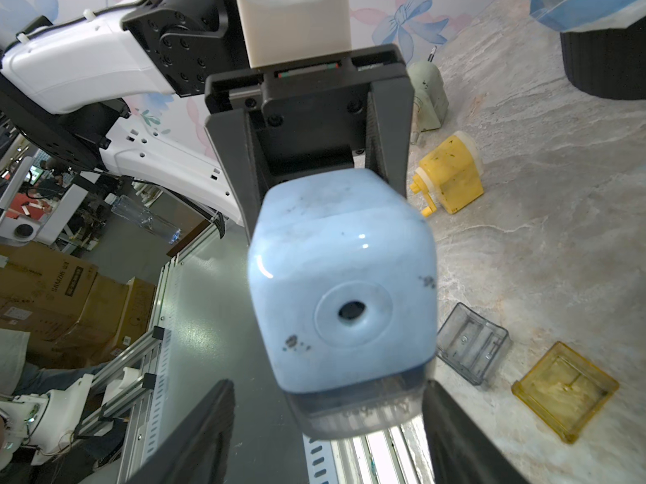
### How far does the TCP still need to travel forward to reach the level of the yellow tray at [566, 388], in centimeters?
10.2 centimeters.

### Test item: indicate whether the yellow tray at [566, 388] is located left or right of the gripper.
Right.

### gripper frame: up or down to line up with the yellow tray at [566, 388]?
Down.

